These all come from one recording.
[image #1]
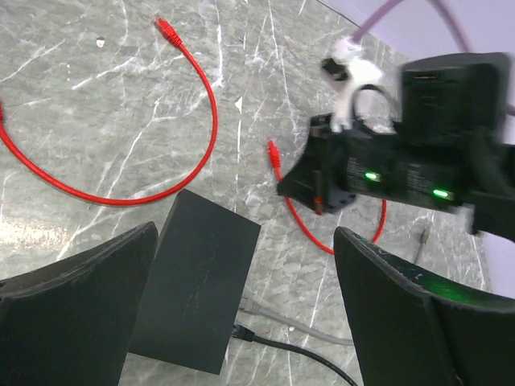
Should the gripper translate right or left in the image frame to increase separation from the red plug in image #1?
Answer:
right
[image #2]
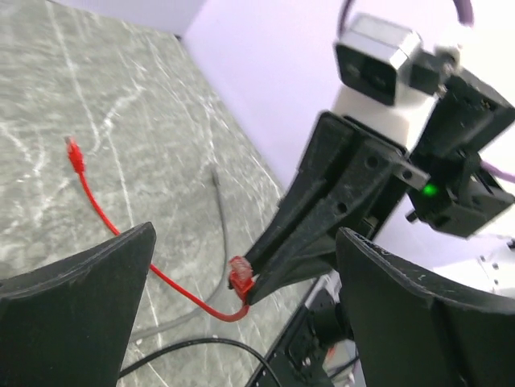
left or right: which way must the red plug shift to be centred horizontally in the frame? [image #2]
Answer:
right
